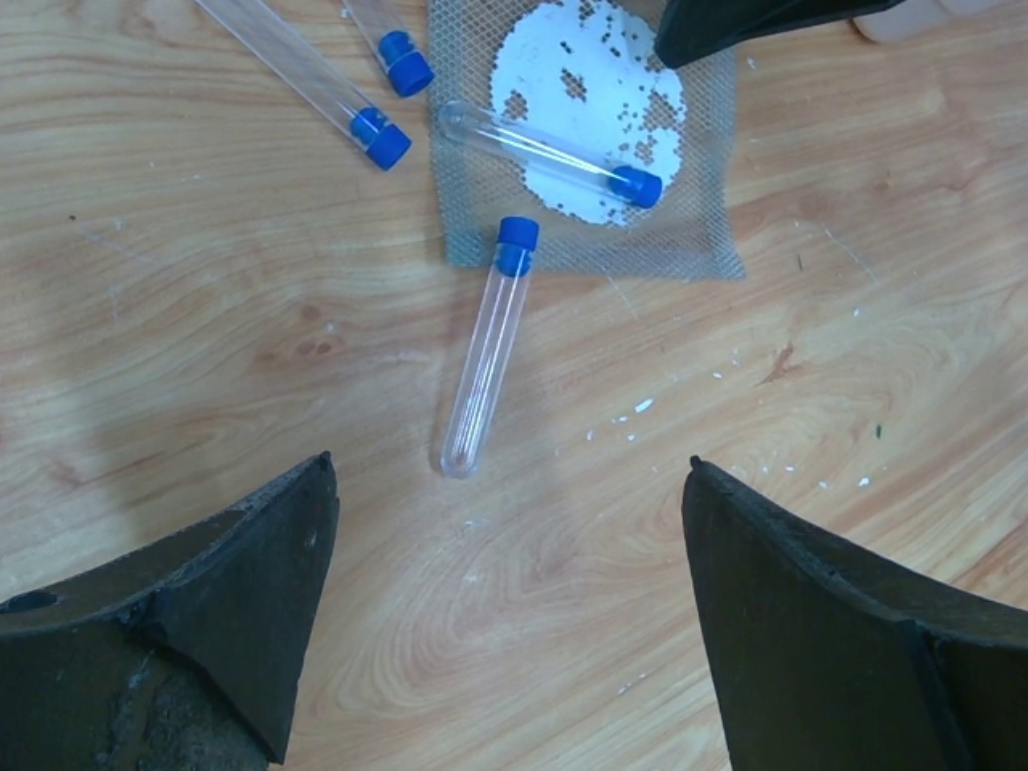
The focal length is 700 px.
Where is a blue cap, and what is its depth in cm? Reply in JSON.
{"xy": [633, 183], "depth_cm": 25.0}
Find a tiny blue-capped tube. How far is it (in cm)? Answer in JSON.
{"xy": [516, 241], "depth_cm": 22.0}
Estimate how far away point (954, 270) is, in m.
0.35
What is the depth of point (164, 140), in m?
0.20
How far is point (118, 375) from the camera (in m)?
0.19
